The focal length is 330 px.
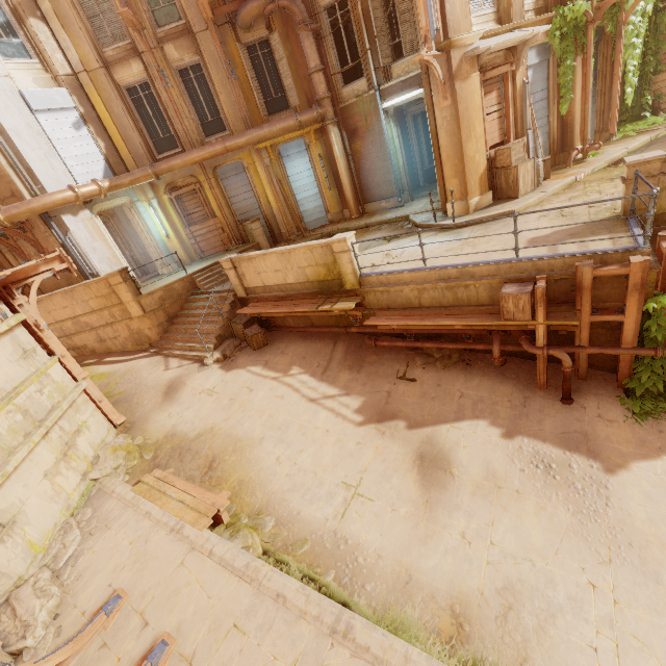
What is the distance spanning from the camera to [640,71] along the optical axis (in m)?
13.1

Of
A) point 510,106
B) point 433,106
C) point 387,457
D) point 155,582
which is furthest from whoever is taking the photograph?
point 510,106

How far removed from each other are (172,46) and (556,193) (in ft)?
49.8

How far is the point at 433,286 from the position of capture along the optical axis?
27.3 ft

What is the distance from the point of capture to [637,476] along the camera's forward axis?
5984 mm

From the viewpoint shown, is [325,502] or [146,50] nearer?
[325,502]

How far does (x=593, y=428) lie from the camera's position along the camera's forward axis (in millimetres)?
6770

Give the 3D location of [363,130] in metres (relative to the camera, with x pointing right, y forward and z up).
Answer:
(1.30, 14.08, 8.56)

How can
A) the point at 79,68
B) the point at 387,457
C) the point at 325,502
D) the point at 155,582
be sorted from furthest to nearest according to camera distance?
the point at 79,68
the point at 387,457
the point at 325,502
the point at 155,582

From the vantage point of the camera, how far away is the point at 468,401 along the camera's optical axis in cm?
802

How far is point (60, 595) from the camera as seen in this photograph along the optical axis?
5930 mm

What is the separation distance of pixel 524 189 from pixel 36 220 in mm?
16898

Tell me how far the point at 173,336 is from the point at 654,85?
2189 centimetres

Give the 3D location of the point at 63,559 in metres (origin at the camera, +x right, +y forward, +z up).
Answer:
(-5.26, 6.51, -4.42)

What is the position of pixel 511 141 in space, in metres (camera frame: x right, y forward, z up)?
(5.95, 11.10, 6.40)

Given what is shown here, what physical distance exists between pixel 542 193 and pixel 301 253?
7586 millimetres

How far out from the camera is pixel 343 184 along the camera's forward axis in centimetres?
1507

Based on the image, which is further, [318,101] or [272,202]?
[272,202]

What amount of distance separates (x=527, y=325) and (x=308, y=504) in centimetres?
610

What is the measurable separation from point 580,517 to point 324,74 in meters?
16.6

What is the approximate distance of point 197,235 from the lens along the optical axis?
52.2 ft

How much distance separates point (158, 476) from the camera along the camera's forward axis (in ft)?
26.0

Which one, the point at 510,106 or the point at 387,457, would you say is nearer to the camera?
the point at 387,457
